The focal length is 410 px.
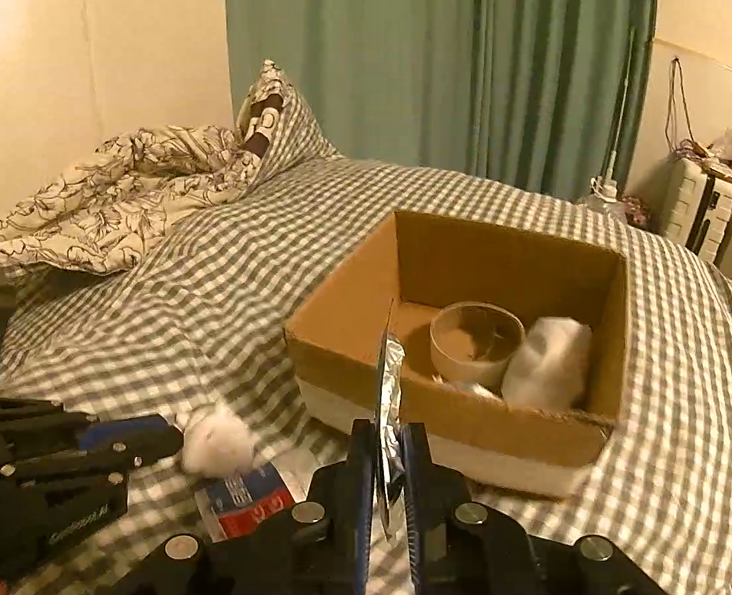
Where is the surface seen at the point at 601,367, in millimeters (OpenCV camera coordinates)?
(175, 50, 266)

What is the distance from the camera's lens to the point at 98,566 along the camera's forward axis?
0.18 metres

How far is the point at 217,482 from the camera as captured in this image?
237 millimetres

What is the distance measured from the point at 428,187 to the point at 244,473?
555 millimetres

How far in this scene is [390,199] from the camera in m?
0.64

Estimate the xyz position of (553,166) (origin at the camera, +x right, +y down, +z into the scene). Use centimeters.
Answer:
(103.3, -74.5, 203.0)

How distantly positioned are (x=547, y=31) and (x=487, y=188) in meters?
1.75

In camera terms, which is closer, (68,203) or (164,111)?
(68,203)

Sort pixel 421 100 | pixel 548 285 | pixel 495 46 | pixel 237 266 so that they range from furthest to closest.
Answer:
pixel 495 46
pixel 421 100
pixel 237 266
pixel 548 285

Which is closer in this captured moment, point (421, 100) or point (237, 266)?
point (237, 266)

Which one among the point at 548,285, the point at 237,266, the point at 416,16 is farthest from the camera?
the point at 416,16

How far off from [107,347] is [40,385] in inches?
3.02

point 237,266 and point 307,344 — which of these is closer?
point 307,344

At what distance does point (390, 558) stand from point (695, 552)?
24.5 cm

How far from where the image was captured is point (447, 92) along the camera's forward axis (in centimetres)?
183.5

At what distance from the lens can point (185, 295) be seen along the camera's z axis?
420 millimetres

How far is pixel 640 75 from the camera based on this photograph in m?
1.48

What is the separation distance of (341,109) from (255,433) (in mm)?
1168

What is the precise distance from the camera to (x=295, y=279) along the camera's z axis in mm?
473

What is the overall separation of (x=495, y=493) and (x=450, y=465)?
0.04 metres

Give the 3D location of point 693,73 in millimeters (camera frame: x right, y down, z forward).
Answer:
(1555, -1139, 1273)

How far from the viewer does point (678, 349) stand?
348mm

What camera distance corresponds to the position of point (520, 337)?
347 millimetres
